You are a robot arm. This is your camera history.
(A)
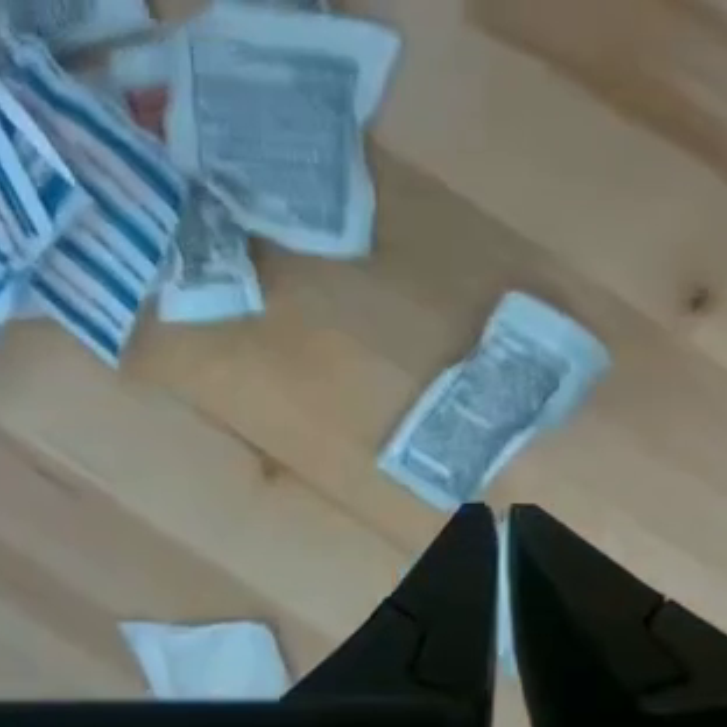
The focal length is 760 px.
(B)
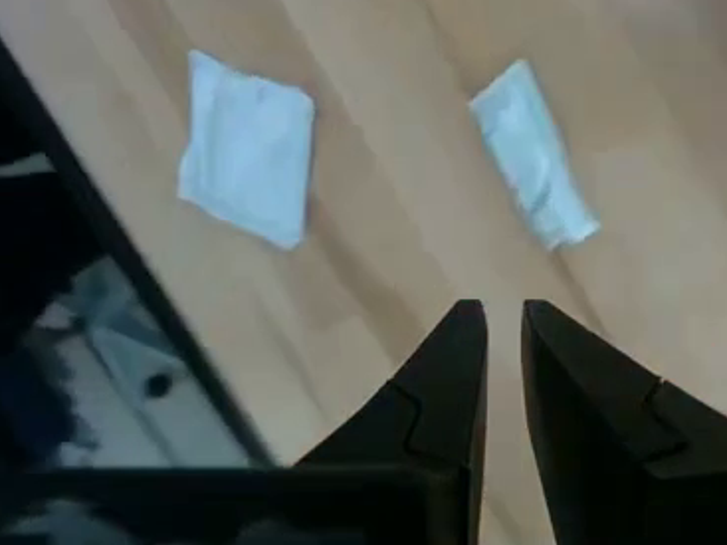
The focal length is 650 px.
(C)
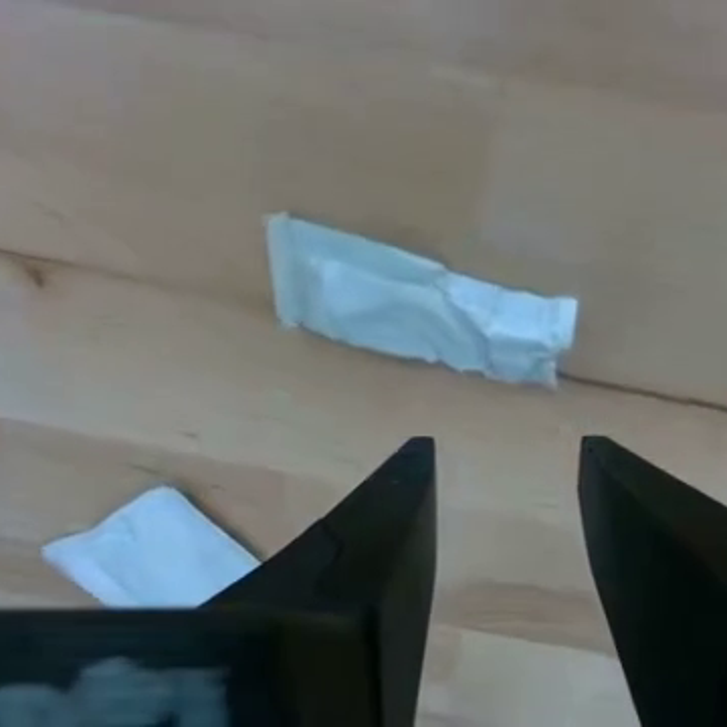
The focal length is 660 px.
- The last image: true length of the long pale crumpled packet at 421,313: 56mm
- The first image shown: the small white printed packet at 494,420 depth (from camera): 183mm
